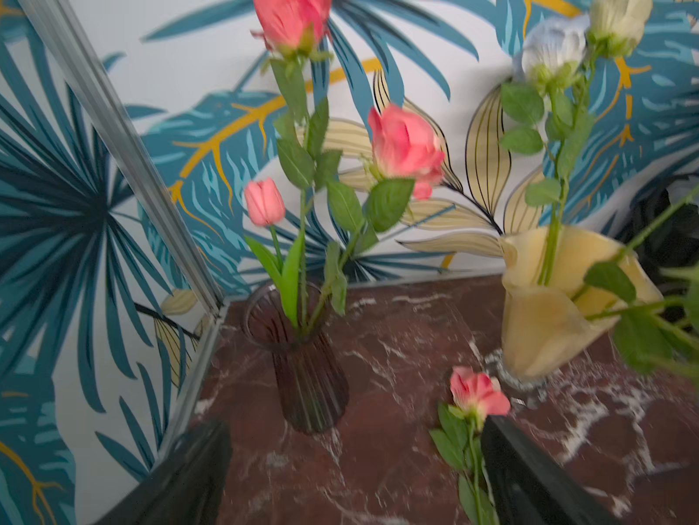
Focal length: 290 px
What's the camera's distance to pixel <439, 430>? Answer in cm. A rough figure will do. The camera is 42 cm from pixel <439, 430>.
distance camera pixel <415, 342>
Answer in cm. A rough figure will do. Estimated at 52 cm.
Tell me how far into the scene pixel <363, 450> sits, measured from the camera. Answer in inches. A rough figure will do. Roughly 16 in from the viewpoint.
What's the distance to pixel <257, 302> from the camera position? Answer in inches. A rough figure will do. About 13 in from the camera.
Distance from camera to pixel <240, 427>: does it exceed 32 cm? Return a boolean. true
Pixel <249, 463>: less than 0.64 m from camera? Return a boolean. true
